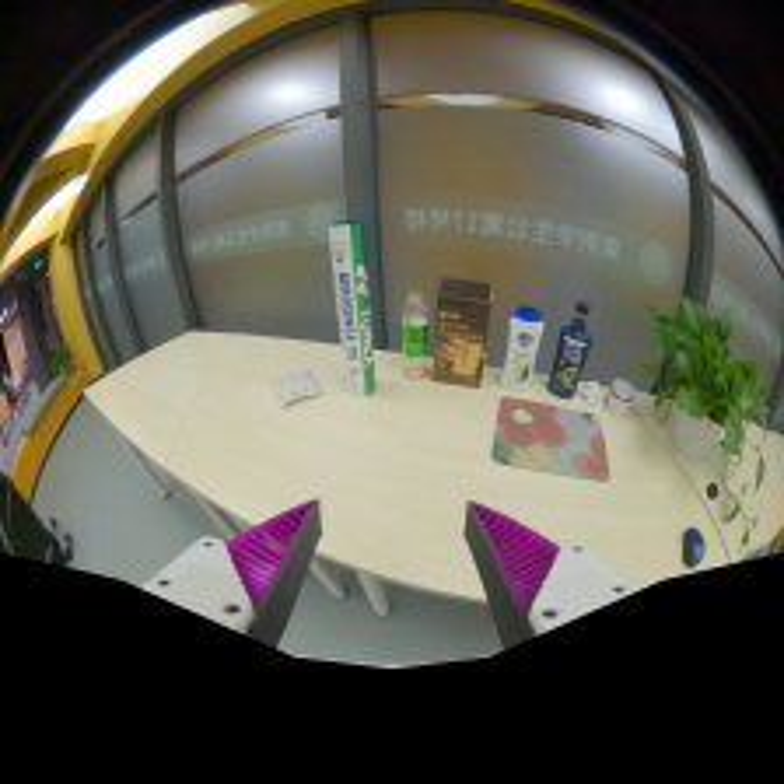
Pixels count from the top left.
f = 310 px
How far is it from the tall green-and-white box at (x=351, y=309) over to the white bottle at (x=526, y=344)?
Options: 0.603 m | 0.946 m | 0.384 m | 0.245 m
0.384 m
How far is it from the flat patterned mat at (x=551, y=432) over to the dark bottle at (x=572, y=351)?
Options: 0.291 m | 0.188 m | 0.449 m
0.188 m
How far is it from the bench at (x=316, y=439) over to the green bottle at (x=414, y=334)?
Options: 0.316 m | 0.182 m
0.316 m
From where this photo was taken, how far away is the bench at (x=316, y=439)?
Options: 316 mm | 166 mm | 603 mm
603 mm
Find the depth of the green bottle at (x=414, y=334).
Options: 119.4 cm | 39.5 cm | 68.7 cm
68.7 cm
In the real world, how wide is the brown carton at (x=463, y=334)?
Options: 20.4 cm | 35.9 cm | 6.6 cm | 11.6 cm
11.6 cm
